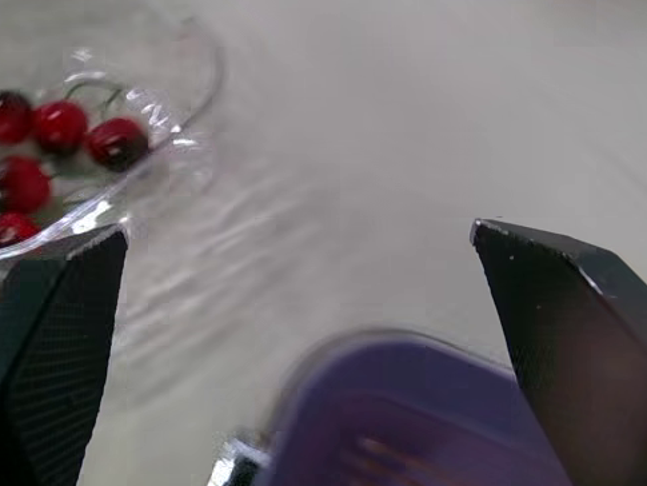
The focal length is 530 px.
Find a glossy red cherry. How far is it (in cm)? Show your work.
Location: (4, 112)
Opposite edges: (2, 91), (2, 142)
Size in pixels = 142 - 91 = 51 px
Actual size ≈ 2.8 cm
Depth = focal length * actual size / size in pixels = 530 * 2.8 / 51 = 29.1 cm
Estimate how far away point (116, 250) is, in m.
0.096
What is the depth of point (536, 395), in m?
0.081
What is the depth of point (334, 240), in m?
0.258
